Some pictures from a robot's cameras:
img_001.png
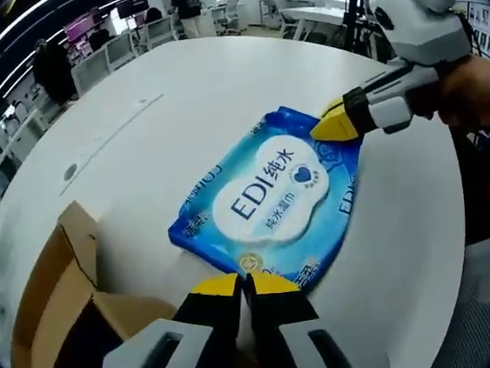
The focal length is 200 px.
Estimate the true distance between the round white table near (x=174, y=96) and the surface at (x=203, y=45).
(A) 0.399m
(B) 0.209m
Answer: (A) 0.399m
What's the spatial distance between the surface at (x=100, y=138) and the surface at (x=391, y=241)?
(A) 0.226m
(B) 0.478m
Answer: (B) 0.478m
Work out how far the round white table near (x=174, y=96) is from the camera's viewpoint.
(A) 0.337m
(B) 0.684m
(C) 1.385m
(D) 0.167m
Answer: (A) 0.337m
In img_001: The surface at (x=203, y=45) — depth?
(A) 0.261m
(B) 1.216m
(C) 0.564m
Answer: (C) 0.564m
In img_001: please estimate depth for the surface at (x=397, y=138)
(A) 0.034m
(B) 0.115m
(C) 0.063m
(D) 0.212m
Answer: (D) 0.212m
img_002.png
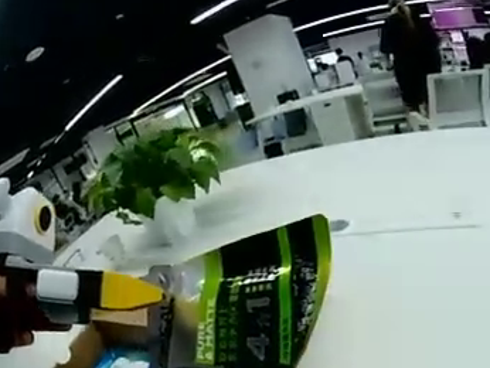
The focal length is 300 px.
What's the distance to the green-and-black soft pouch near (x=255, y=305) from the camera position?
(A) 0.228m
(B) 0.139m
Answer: (B) 0.139m
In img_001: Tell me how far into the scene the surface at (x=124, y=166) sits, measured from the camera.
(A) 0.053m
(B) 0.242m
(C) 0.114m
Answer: (B) 0.242m
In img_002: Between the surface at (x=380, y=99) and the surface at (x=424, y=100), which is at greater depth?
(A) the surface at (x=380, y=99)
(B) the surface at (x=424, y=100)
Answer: (A) the surface at (x=380, y=99)
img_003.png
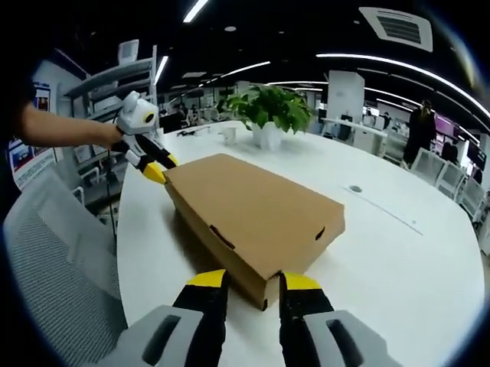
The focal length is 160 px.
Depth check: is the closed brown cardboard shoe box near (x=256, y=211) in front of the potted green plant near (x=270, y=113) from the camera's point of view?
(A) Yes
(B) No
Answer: (A) Yes
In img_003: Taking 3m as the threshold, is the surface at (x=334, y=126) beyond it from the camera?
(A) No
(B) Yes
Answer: (B) Yes
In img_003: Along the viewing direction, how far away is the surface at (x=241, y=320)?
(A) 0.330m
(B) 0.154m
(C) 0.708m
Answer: (B) 0.154m
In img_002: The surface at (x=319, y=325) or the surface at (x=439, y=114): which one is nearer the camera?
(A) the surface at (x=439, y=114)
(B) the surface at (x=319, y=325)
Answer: (B) the surface at (x=319, y=325)
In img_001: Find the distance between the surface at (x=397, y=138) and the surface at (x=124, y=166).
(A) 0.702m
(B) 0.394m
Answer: (B) 0.394m
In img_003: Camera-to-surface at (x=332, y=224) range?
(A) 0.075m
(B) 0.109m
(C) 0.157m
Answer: (C) 0.157m
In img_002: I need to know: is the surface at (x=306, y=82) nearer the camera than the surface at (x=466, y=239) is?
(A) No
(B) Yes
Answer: (A) No
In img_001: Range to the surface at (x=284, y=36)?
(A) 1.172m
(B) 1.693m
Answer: (B) 1.693m
